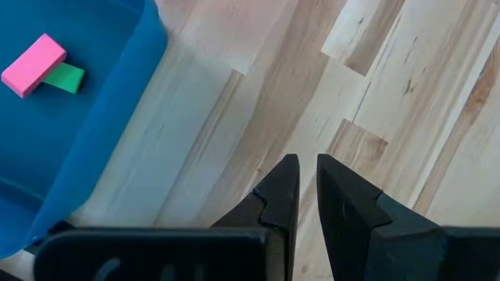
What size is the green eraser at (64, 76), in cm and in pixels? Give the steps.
Actual size ~ 2.2 cm
Endpoints: (53, 72), (80, 82)
Apparent size = sqrt((80 - 53)**2 + (82 - 72)**2) = 29 px
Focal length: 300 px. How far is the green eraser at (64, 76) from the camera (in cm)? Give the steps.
Distance from the camera = focal length * actual size / apparent size = 300 * 2.2 / 29 = 22.8 cm
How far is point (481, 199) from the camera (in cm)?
25.4
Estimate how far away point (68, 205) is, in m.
0.20
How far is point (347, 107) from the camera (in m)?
0.25
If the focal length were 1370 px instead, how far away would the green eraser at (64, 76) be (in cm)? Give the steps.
Distance from the camera = focal length * actual size / apparent size = 1370 * 2.2 / 29 = 103.9 cm
